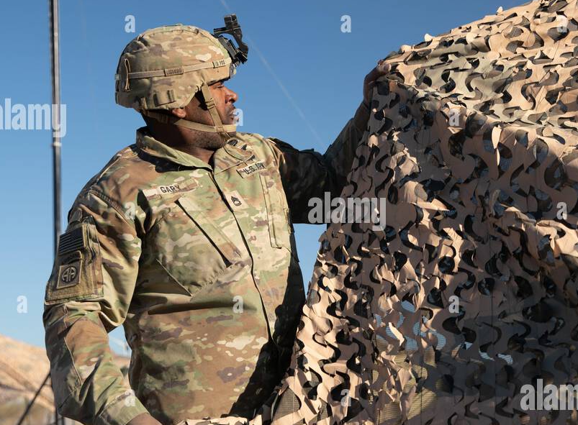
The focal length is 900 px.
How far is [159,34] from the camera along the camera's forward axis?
3.30 metres

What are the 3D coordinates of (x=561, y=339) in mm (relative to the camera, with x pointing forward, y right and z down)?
(2371, 730, 341)

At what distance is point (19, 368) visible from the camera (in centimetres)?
1991

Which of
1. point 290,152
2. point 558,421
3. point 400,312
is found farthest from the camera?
point 290,152

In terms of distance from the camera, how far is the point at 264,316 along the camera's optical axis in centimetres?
303

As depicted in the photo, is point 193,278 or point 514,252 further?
point 193,278

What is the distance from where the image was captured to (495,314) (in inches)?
98.6

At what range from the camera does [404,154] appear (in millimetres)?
2990

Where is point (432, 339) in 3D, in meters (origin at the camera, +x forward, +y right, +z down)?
(2.56, 0.41, 0.36)

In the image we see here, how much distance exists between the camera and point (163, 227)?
9.98 feet

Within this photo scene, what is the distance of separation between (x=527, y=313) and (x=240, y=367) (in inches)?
38.7

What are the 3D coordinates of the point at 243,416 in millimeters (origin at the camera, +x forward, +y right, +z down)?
(2962, -149, 669)

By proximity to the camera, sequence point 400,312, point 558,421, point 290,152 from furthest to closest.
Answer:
point 290,152 > point 400,312 > point 558,421

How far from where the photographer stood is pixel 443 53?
3.23m

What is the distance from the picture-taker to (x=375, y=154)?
3.11 metres

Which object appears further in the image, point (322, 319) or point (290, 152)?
point (290, 152)

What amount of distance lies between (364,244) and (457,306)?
453mm

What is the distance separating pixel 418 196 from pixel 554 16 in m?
0.90

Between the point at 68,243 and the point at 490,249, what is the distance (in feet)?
4.49

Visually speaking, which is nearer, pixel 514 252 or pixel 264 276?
pixel 514 252

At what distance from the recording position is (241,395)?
296 centimetres

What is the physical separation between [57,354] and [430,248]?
3.87 ft

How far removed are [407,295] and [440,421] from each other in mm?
424
